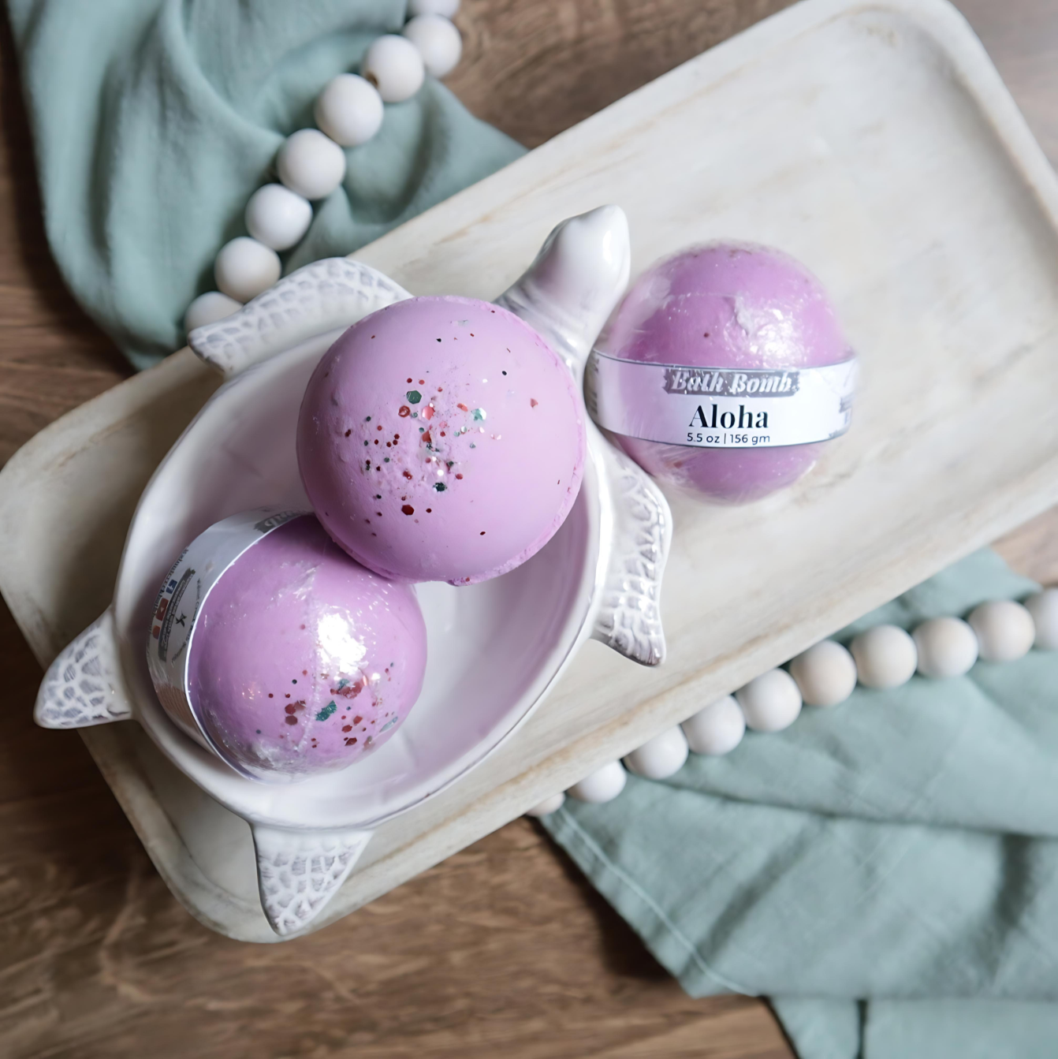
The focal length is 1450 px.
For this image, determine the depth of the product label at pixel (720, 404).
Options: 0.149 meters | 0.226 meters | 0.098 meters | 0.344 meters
0.344 meters
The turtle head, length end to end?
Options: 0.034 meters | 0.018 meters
0.034 meters
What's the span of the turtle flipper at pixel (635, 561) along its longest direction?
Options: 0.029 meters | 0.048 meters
0.048 meters
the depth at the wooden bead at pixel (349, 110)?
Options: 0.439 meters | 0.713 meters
0.439 meters
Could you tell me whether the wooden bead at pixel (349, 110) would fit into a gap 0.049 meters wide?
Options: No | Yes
Yes
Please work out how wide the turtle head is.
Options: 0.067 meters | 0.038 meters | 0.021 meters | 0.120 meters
0.021 meters
